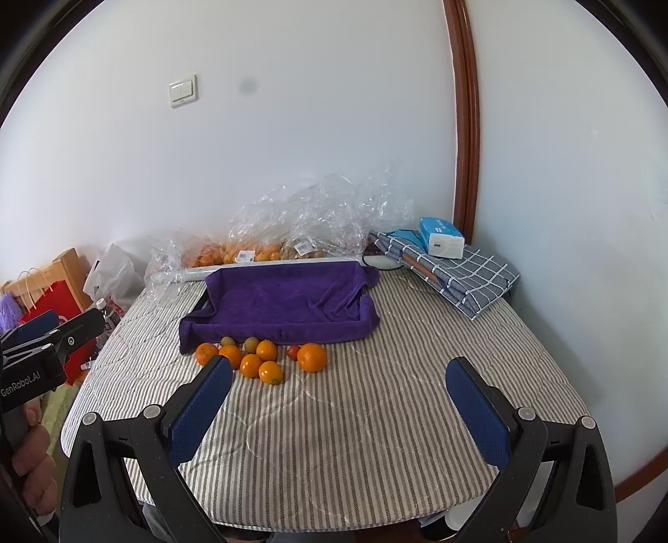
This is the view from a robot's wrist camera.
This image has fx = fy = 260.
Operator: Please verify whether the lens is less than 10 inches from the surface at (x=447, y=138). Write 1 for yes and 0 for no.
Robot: 0
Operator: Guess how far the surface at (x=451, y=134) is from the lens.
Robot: 24.2 inches
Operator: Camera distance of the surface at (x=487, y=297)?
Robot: 17.2 inches
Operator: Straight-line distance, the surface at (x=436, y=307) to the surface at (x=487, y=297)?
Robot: 4.2 inches
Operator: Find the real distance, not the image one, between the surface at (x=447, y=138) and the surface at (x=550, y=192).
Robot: 14.5 inches
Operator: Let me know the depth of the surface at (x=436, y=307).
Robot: 18.5 inches
